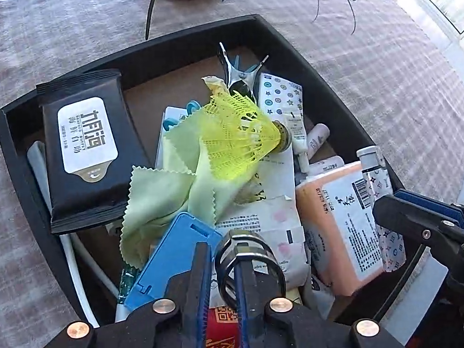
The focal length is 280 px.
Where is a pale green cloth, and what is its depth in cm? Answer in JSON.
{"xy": [185, 186], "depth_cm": 18.3}
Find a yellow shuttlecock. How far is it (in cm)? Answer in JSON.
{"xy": [239, 134], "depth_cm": 20.8}
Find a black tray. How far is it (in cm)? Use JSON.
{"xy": [18, 122], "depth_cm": 20.1}
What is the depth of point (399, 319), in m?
0.260
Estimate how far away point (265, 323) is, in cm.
7.3
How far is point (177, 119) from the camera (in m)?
0.233
